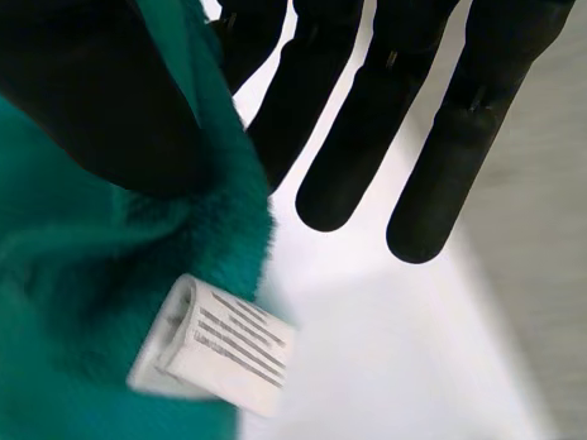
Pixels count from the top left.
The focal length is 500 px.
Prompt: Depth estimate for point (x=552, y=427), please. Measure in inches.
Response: 22.4 in

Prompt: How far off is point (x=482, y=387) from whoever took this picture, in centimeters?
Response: 50.3 cm

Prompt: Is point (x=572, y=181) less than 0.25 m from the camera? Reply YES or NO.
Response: NO

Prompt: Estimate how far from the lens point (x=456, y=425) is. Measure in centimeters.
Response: 43.0 cm

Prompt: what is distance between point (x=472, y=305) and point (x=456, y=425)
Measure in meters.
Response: 0.173 m

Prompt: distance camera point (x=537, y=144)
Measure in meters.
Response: 0.536 m

